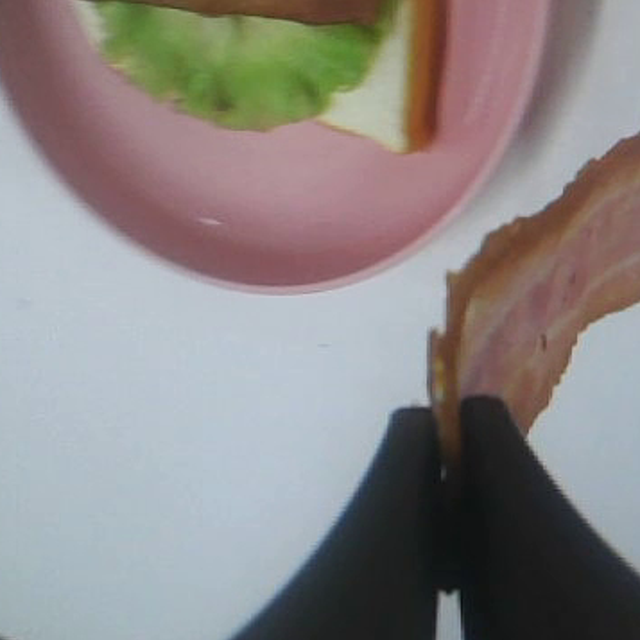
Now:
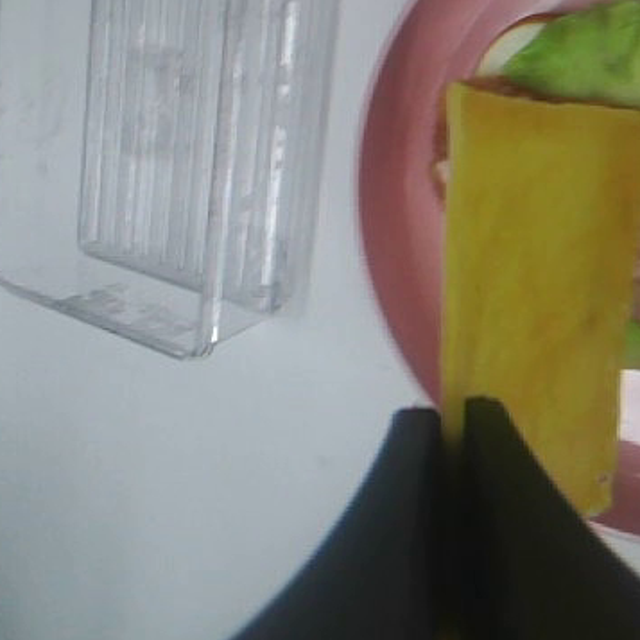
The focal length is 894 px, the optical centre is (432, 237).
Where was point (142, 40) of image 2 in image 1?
out of view
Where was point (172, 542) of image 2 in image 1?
out of view
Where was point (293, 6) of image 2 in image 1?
out of view
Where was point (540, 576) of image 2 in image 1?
on the gripper
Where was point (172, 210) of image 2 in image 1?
out of view
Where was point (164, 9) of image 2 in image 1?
out of view
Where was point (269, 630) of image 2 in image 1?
on the gripper
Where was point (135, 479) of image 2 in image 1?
out of view
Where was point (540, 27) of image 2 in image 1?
out of view
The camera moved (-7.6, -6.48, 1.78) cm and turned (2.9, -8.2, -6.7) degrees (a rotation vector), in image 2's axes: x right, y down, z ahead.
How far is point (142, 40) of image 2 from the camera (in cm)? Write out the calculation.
Same point in image 1: out of view, so can't triangulate
Depth by eye ≈ 39.3 cm
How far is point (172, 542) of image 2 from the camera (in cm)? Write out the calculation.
Same point in image 1: out of view, so can't triangulate
Depth by eye ≈ 42.6 cm
